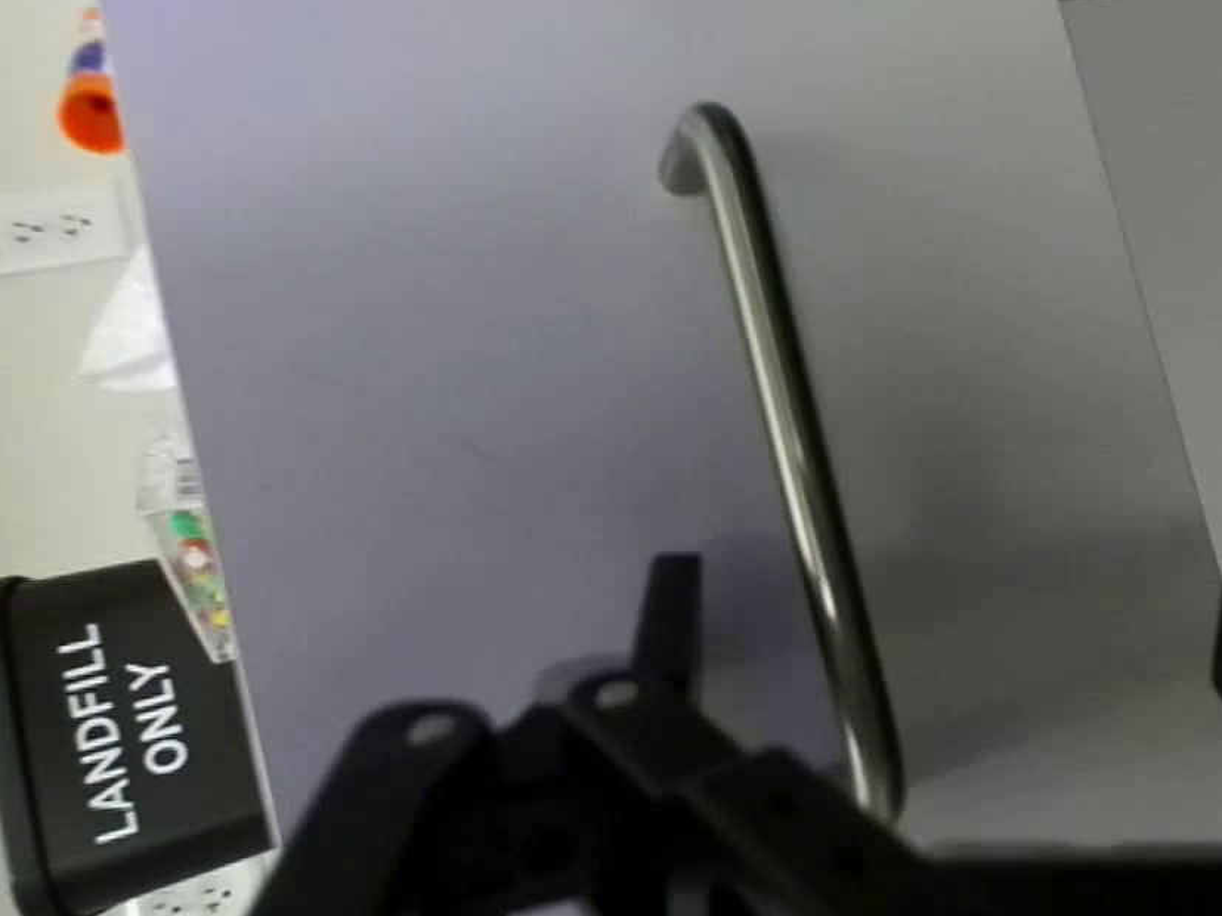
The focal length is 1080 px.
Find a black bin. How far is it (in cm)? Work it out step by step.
Position in the image: (130, 807)
Opposite edges: (88, 572), (146, 892)
Apparent size = √((146 - 88)² + (892 - 572)²) = 325 px
Physical size ≈ 17.2 cm
Depth = focal length · physical size / apparent size = 1080 · 17.2 / 325 = 57.2 cm
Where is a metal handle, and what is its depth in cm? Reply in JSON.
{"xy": [813, 511], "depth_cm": 14.9}
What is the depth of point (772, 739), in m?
0.17
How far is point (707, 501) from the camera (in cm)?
17.7
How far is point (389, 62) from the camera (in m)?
0.18
